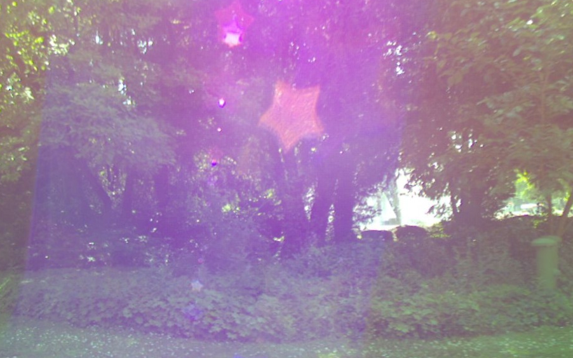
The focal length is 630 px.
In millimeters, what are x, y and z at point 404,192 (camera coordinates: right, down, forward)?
(4026, 482, 23053)

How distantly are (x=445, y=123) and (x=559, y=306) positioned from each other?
13.9 ft

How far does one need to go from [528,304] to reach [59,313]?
5722 millimetres

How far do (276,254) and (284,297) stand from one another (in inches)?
94.5

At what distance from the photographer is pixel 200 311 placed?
698 cm

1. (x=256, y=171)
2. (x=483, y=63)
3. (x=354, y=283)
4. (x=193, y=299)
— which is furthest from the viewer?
(x=256, y=171)

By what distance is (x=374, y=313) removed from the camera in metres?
7.03

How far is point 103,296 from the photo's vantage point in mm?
7679

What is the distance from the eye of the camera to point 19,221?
1220 cm

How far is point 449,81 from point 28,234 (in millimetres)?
8543

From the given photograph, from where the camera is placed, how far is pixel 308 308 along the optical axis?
6.79m

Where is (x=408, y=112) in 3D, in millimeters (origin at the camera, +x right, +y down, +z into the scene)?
(1996, -1078, 11180)

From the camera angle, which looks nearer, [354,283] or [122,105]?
[354,283]

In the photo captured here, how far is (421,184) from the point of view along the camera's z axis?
75.2 feet

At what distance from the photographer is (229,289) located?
7527 mm

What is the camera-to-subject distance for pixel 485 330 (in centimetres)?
674

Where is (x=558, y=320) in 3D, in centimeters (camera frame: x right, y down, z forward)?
(287, 148, 717)

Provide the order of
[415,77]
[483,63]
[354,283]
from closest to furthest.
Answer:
1. [354,283]
2. [483,63]
3. [415,77]

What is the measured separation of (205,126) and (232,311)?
4628 millimetres

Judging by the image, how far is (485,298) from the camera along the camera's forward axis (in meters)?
7.24

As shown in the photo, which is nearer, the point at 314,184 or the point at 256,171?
the point at 314,184

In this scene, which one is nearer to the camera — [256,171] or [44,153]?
[44,153]

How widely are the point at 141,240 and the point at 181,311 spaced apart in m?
6.31
